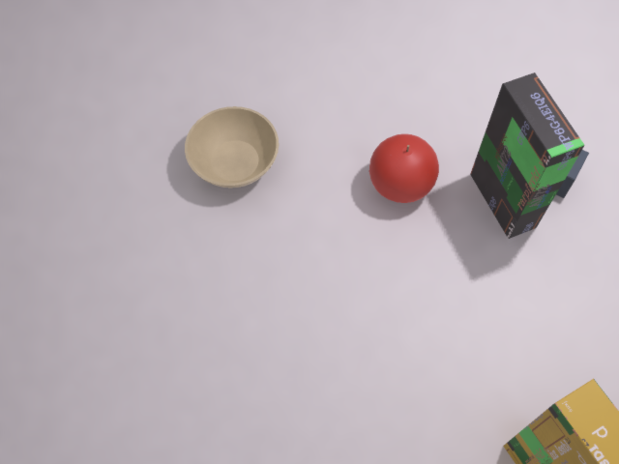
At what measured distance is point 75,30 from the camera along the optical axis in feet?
3.220

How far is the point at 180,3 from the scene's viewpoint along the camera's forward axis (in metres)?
1.001

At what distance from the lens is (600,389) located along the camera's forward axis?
575mm

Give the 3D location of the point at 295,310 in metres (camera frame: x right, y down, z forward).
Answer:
(-0.015, 0.086, 0.797)

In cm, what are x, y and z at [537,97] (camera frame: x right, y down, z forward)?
(22.2, -13.1, 70.9)

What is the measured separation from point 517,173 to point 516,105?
79 mm

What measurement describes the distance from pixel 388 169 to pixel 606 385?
1.054ft

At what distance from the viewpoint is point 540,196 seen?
0.756 meters

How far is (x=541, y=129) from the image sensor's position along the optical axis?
69.2 cm

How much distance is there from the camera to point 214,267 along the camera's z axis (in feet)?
2.697

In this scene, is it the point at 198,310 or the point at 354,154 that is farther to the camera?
the point at 354,154

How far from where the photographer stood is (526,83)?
0.717m

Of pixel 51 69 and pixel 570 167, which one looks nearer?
pixel 570 167

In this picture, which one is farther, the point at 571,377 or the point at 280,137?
the point at 280,137

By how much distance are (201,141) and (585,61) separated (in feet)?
1.661

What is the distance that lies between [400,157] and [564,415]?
33.8cm

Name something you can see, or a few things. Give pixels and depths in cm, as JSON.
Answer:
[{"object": "box", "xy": [524, 155], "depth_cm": 72.5}]

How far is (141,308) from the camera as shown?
80.1cm
